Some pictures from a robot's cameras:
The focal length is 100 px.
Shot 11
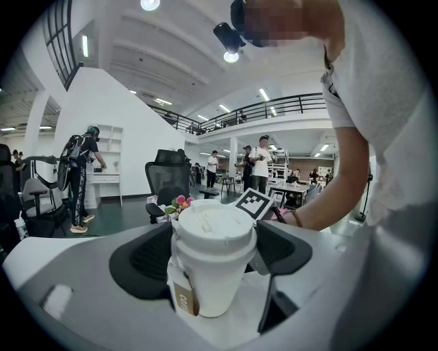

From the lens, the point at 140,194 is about 2.6 meters away.
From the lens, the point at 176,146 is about 3.4 meters away.
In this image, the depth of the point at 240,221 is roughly 0.1 meters.
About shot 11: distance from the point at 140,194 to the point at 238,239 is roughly 3.4 meters
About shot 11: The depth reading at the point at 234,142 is 4.3 meters.
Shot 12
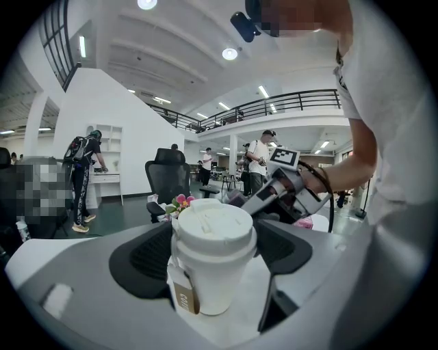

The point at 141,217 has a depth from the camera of 1.6 meters.
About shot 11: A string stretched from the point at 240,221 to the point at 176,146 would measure 3.7 meters.
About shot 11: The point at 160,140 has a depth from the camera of 2.9 meters.
